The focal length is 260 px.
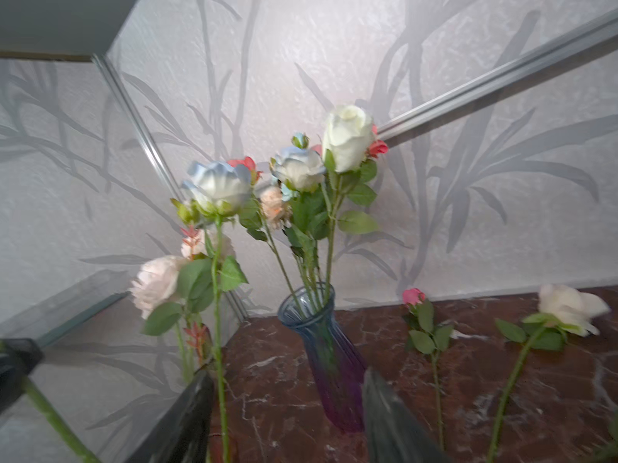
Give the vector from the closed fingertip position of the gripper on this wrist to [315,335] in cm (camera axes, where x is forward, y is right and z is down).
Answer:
(30.7, 1.9, 9.8)

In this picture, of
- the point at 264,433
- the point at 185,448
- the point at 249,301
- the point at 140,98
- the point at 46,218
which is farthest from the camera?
the point at 249,301

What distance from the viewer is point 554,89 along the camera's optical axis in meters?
0.465

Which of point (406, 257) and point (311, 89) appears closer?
point (311, 89)

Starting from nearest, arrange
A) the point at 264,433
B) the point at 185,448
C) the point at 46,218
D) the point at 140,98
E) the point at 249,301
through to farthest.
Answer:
1. the point at 185,448
2. the point at 264,433
3. the point at 46,218
4. the point at 140,98
5. the point at 249,301

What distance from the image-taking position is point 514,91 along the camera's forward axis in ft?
1.587

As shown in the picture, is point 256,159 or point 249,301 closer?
point 256,159

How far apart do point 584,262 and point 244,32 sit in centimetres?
82.7

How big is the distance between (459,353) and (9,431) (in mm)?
890

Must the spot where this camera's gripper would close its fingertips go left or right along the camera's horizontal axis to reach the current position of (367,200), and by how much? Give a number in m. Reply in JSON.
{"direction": "right", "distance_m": 0.103}

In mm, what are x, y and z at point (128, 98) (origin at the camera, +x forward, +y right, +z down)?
(794, -590, -404)

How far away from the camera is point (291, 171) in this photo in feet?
1.170

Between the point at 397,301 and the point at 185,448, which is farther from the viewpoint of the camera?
the point at 397,301

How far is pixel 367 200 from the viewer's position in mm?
438

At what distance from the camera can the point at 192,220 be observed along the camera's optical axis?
319 millimetres

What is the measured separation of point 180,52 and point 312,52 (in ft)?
1.240

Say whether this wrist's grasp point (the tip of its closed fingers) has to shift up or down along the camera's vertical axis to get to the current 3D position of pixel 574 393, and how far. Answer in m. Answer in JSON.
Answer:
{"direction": "down", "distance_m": 0.151}

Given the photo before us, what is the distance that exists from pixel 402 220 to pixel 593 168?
1.010 feet

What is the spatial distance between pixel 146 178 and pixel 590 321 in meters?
1.082

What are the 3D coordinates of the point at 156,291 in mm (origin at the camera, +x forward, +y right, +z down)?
(261, -162, 60)

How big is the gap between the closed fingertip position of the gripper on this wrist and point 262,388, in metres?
0.609

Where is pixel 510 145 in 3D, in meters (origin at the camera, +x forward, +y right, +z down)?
(0.515, 0.362, -0.146)

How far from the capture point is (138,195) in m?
0.781

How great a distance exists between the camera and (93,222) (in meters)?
0.661

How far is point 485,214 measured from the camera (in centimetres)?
57.4

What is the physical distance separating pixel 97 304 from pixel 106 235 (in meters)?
0.179

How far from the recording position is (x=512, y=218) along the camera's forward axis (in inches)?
22.07
